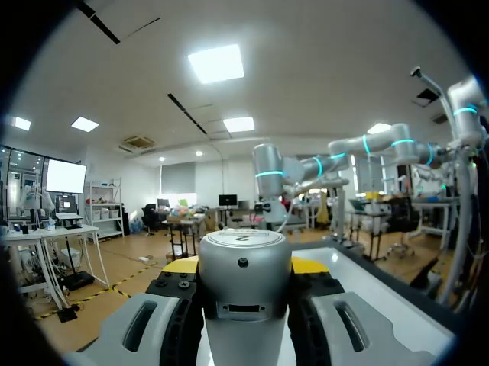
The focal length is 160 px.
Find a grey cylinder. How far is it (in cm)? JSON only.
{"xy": [267, 159], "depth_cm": 56.3}
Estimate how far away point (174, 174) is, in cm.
518.4
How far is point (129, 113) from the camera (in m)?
2.129
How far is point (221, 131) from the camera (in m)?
3.656
